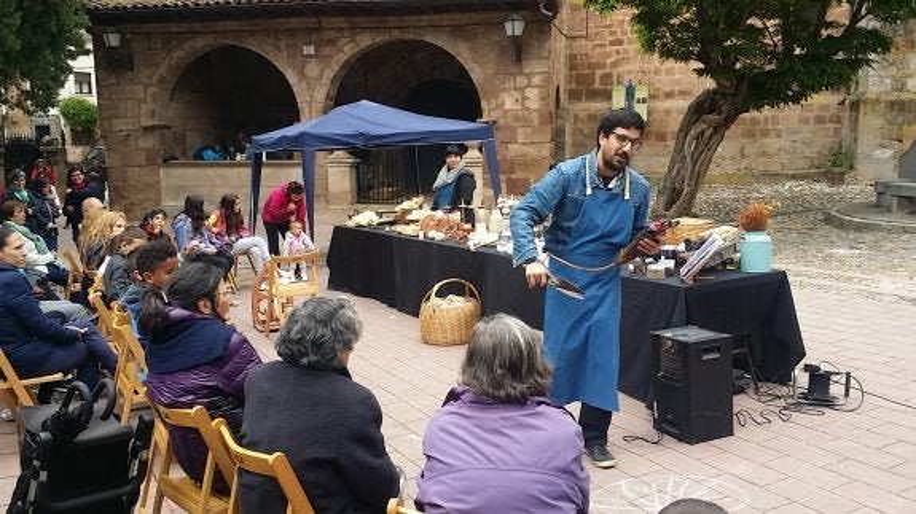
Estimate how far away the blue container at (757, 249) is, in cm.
530.9
